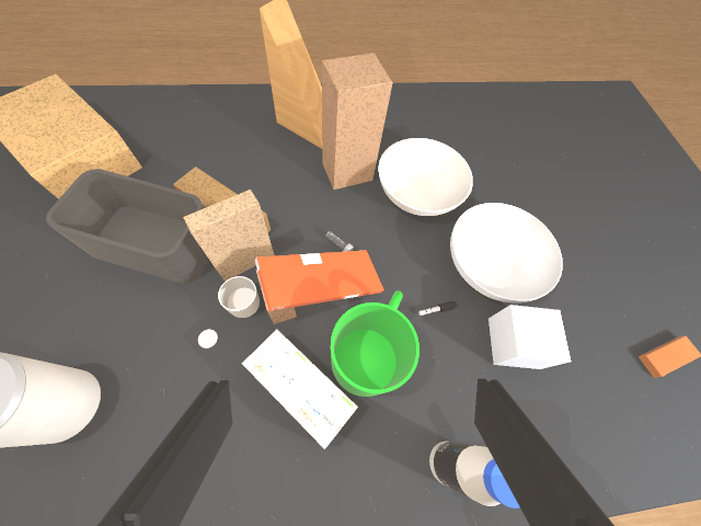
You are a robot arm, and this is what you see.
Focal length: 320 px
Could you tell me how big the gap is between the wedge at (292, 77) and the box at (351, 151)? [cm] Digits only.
2.7
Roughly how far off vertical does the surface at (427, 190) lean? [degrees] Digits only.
90
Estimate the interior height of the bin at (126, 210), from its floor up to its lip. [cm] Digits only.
7.2
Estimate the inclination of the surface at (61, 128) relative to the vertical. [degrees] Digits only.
90
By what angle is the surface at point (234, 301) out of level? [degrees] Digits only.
1
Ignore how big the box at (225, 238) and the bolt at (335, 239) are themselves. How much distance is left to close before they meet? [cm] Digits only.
7.8
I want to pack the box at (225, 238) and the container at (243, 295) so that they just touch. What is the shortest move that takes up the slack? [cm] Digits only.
1.9
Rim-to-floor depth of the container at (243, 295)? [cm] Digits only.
3.0
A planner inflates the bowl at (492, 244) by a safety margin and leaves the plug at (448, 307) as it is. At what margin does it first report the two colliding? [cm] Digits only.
2.9
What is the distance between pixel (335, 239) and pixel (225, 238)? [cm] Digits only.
15.7
